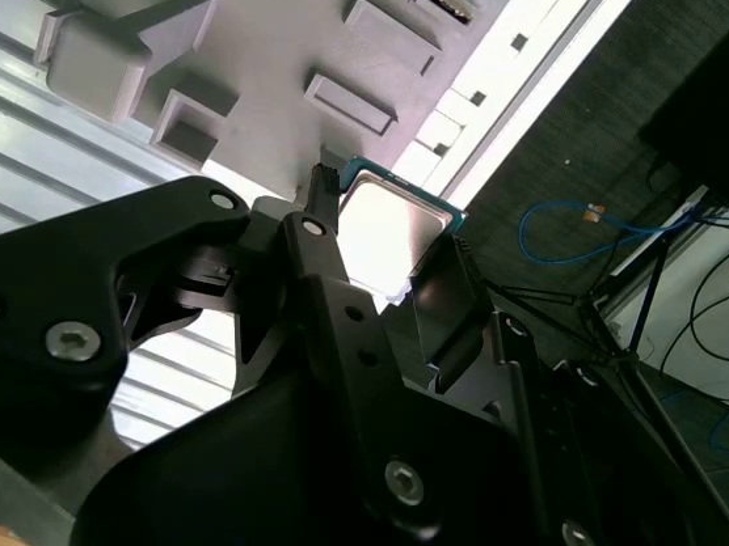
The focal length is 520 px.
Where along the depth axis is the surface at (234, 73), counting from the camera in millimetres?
I'd say 310 mm.
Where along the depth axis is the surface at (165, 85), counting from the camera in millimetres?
I'd say 313 mm.
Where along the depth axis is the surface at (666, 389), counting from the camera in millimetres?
I'd say 1684 mm.
